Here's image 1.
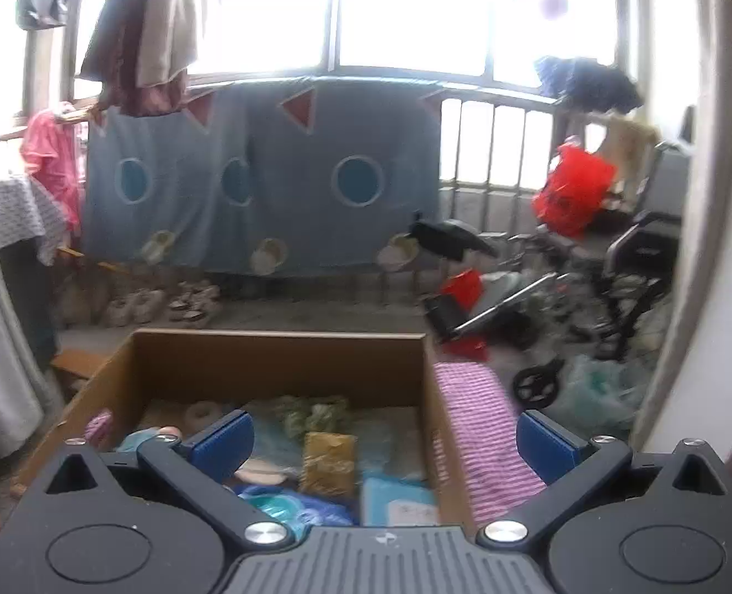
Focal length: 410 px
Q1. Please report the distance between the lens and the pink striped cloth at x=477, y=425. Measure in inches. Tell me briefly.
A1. Roughly 18.6 in from the viewpoint.

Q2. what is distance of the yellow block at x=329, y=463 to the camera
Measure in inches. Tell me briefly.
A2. 14.3 in from the camera.

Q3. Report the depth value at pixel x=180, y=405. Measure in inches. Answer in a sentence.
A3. The depth is 18.2 in.

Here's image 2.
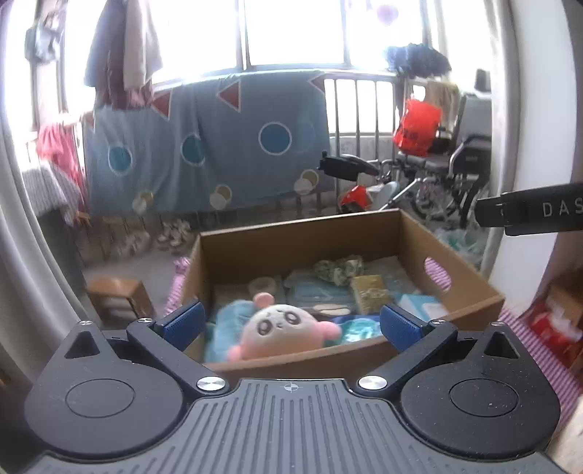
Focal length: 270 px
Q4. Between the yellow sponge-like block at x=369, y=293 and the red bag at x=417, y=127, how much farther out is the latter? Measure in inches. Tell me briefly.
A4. Around 32.9 in deeper.

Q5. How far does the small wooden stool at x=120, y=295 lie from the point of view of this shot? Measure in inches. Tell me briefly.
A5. Close to 35.9 in.

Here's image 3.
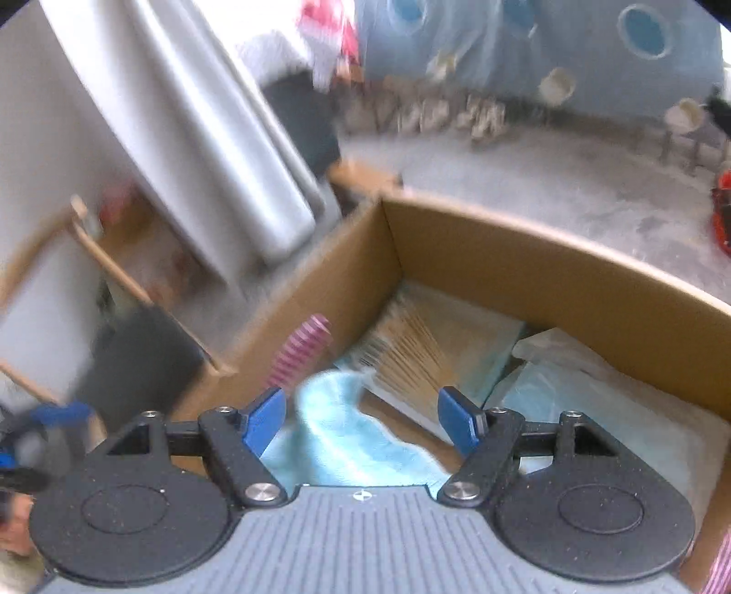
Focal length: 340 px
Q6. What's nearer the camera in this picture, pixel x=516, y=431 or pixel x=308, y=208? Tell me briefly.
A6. Closer: pixel x=516, y=431

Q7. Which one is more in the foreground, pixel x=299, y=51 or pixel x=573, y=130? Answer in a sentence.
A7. Pretty sure it's pixel x=299, y=51.

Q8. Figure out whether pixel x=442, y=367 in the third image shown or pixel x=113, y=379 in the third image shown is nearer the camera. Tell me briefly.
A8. Pixel x=442, y=367 in the third image shown, I think.

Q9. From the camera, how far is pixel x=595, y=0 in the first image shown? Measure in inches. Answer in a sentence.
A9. I'd say 56.1 in.

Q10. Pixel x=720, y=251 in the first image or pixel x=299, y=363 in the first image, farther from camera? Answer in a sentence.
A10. It would be pixel x=720, y=251 in the first image.

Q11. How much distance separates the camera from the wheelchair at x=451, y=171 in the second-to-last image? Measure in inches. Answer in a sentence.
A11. Its depth is about 41.2 in.

